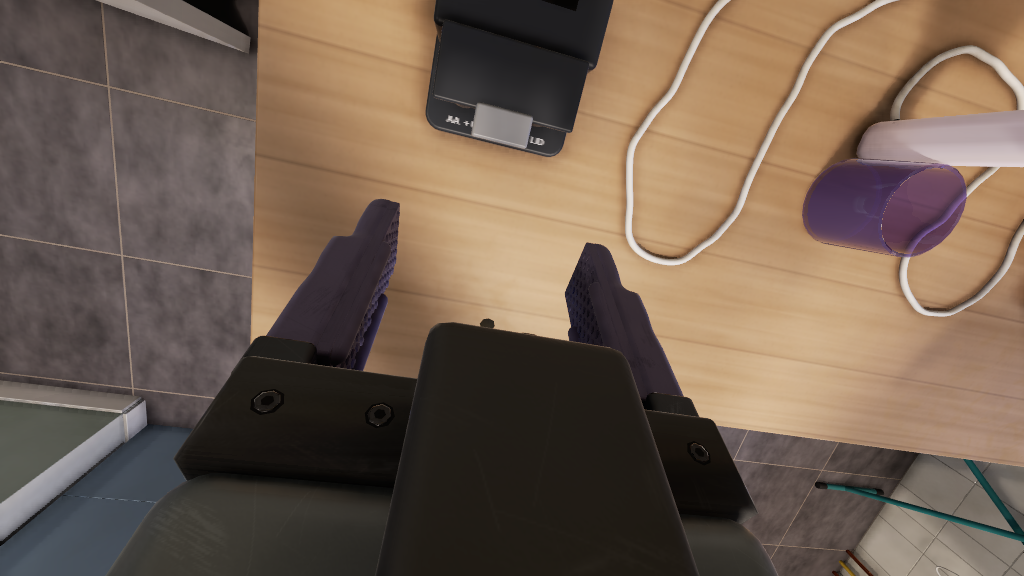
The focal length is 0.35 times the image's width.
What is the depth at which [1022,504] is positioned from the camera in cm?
145.3

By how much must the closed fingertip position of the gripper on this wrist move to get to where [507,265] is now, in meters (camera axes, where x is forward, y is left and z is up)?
(0.191, -0.005, 0.006)

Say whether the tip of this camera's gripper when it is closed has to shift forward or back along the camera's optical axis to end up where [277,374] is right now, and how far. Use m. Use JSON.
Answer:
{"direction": "back", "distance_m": 0.091}

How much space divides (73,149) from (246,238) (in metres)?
0.468

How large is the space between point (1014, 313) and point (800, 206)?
314 millimetres

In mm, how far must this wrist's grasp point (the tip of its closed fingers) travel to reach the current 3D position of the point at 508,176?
184

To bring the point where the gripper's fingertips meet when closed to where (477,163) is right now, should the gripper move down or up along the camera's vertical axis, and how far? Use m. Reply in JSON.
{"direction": "up", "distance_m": 0.088}

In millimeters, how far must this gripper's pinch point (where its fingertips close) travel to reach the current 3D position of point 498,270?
192

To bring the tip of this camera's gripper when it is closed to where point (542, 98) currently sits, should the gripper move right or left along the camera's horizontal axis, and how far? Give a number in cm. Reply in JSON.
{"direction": "right", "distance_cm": 2.8}

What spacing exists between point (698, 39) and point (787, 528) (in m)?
2.383

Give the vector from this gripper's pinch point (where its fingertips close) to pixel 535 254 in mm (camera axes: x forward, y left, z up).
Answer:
(190, -30, 16)

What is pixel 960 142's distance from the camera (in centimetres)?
26.8

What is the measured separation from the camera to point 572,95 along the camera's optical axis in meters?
0.239

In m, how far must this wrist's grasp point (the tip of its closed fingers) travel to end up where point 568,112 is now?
0.135

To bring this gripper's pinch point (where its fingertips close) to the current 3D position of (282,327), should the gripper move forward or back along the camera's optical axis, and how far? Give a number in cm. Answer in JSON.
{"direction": "back", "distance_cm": 7.1}

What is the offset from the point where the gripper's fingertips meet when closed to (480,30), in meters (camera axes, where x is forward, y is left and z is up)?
(0.065, 0.009, 0.135)

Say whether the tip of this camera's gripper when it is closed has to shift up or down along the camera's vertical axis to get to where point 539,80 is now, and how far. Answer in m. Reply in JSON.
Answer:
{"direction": "up", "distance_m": 0.112}

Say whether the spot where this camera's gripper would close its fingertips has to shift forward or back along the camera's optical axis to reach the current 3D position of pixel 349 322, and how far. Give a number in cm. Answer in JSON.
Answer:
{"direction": "back", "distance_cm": 6.4}

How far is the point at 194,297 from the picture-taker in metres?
1.212

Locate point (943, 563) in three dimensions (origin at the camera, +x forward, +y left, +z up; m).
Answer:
(1.634, -1.839, -1.174)
